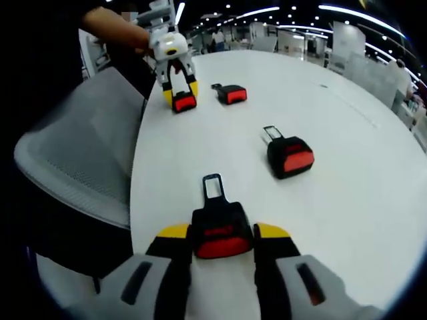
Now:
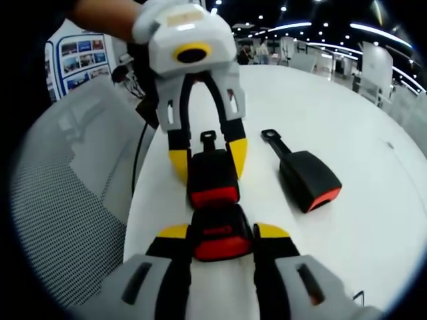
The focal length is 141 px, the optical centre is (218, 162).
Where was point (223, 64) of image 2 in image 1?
[183, 54]
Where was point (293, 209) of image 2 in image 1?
[223, 105]
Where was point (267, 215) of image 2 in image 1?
[209, 108]
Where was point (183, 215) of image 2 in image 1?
[170, 117]
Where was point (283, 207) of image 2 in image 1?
[218, 105]
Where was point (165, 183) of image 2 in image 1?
[160, 112]
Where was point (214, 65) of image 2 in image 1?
[179, 55]
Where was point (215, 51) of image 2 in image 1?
[179, 49]
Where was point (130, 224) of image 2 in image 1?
[141, 130]
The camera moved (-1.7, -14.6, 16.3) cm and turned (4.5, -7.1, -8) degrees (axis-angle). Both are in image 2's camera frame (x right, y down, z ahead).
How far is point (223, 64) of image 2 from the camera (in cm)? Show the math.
Same point in image 1: (183, 54)
Lens distortion: too large to triangulate
Depth by eye ≈ 11.0 cm
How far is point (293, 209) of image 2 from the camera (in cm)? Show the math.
Same point in image 1: (223, 105)
Lens distortion: too large to triangulate
Depth by eye ≈ 12.9 cm
